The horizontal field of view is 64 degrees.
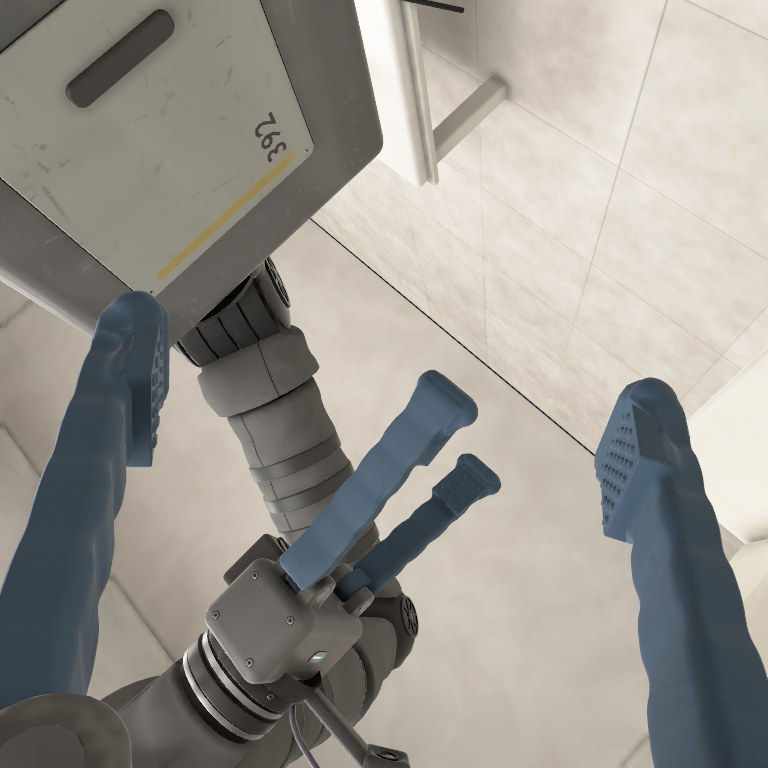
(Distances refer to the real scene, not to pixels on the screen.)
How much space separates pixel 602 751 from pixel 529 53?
396.1 cm

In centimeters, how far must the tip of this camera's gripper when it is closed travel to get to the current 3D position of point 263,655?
18.5

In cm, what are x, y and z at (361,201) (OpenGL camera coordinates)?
(-15.0, 121.5, -408.4)

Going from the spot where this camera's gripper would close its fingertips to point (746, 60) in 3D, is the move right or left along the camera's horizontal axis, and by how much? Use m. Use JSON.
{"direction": "right", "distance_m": 0.803}

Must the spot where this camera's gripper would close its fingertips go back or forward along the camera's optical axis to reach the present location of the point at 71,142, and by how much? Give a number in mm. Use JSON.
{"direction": "forward", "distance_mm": 127}

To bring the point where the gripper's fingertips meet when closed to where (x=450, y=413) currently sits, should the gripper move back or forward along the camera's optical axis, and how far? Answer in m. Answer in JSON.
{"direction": "forward", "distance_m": 0.113}

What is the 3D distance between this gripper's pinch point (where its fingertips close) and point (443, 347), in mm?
4768

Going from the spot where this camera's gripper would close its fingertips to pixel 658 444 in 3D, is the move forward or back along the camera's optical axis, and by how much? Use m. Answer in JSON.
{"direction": "back", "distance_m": 0.031}

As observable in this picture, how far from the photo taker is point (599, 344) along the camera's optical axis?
3.00 m

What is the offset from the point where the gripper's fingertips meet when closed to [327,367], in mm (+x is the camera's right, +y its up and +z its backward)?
(-466, 135, -4850)

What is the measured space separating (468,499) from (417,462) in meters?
0.12

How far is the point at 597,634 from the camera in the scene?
159.77 inches

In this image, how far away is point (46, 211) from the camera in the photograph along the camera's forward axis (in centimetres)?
31.9

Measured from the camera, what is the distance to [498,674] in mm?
4079

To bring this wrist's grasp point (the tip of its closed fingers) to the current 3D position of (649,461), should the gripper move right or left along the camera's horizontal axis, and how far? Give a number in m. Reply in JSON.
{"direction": "right", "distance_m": 0.058}

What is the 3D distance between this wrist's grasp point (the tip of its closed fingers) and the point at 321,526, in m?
0.15

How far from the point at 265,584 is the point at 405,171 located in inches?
74.83

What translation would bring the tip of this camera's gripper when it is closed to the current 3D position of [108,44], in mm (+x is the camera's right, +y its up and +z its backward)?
(-131, 158, -108)

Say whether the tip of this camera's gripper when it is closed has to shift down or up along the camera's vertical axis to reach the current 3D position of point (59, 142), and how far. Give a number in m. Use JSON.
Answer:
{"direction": "up", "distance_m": 0.118}

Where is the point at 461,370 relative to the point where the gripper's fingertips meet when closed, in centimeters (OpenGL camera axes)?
(60.7, 10.6, -464.6)
